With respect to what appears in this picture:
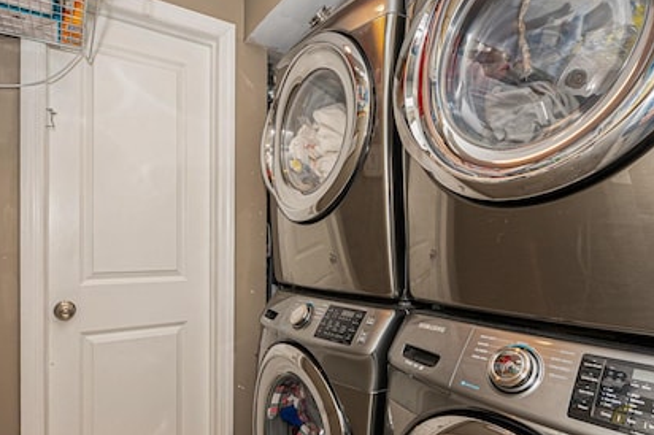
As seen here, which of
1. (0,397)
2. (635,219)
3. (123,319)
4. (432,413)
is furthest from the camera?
(123,319)

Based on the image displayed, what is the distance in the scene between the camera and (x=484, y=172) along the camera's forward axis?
0.80 meters

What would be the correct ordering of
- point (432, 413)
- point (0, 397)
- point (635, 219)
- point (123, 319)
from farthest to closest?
point (123, 319)
point (0, 397)
point (432, 413)
point (635, 219)

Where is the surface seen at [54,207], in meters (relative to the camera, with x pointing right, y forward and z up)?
(-1.01, 1.57, 0.03)

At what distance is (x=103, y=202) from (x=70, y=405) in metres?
0.79

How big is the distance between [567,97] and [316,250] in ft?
2.62

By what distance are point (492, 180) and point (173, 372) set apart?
1.57m

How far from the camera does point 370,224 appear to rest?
115 centimetres

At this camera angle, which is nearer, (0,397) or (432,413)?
(432,413)

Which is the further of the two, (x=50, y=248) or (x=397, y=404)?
(x=50, y=248)

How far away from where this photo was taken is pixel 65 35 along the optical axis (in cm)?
154

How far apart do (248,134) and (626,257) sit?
5.29ft

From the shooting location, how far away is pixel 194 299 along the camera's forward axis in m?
1.84

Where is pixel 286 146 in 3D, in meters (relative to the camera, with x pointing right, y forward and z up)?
(-0.15, 1.60, 0.26)

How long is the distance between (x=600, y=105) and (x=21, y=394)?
1.86 m

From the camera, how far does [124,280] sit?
169 cm

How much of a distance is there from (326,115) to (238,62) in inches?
28.3

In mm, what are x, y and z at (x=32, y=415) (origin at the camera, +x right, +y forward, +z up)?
(-1047, 1438, -706)

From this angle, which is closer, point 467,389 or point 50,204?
point 467,389

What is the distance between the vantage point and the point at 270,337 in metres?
1.44

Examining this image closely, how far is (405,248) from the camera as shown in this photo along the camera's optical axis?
1.09 metres

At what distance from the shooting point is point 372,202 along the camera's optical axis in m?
1.14

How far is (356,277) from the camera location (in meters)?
1.19
